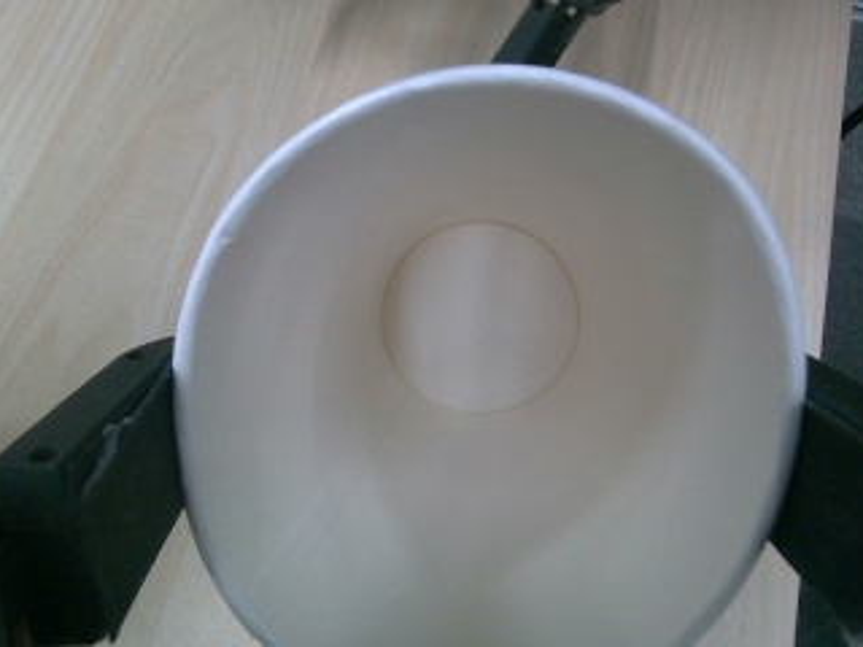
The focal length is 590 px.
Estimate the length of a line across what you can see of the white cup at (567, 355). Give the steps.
True size ≈ 8.1 cm
Edges: (176, 355), (802, 355)
Size in the image = 802 − 176 = 626 px
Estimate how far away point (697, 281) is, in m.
0.085
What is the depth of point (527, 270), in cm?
13.7
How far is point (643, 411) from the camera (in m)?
0.099
